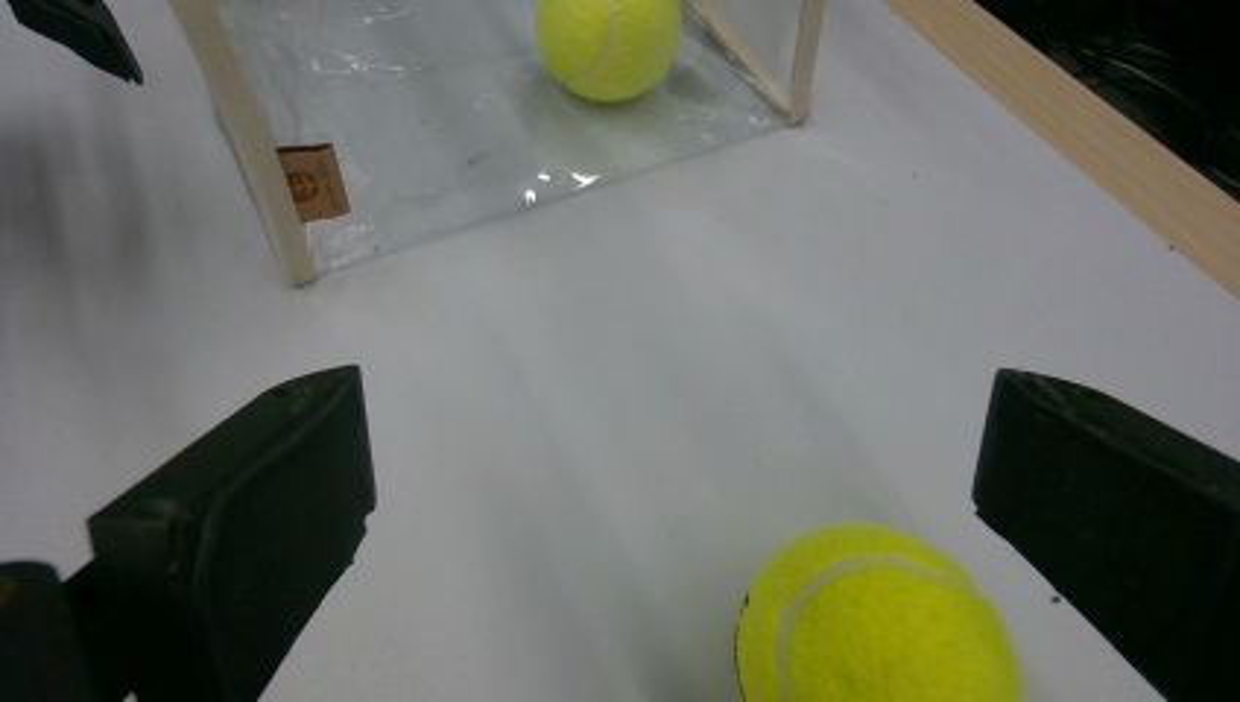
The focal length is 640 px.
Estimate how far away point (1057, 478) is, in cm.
7.7
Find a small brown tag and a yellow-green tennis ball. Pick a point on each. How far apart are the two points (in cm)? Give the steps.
Small brown tag: pixel (311, 168), depth ≈ 21.2 cm
Yellow-green tennis ball: pixel (609, 39), depth ≈ 27.2 cm
Offset across the image ≈ 12.3 cm
Depth offset = 27.2 − 21.2 = 6.0 cm
Distance = √(offset across the image² + depth offset²) = √(12.3² + 6.0²) = 13.7 cm
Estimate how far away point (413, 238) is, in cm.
26.3
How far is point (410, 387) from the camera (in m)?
0.228
